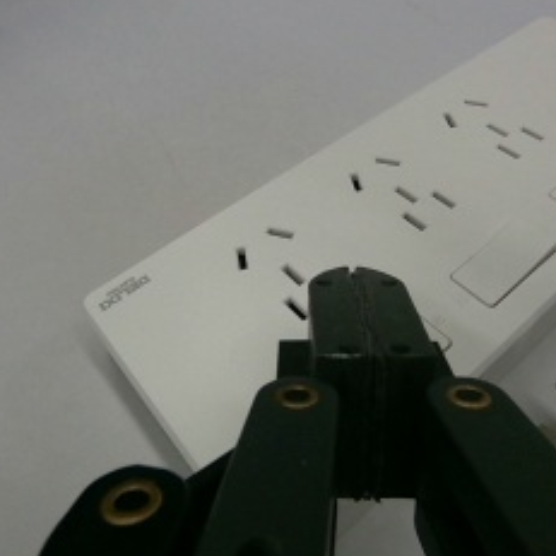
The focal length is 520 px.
Does the switch at (x=518, y=249) fit in 3cm of space side to side?
Answer:
yes
How far off is the switch at (x=518, y=249) from whoever took this picture, in centimetres?
Answer:
13.9cm
